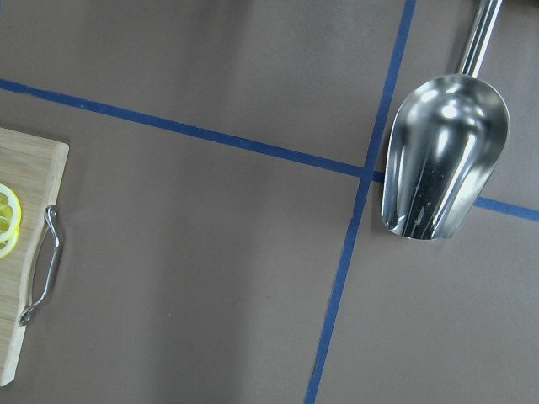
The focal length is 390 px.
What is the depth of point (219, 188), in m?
0.379
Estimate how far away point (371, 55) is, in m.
0.376
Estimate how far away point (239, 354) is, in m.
0.377
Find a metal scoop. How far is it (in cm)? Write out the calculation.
Location: (450, 132)
Endpoints: (407, 98), (505, 142)
Size in pixels = sqrt((505 - 407)^2 + (142 - 98)^2) = 107 px
True size ≈ 9.1 cm
Distance from the camera = focal length * true size / size in pixels = 390 * 9.1 / 107 = 33.2 cm
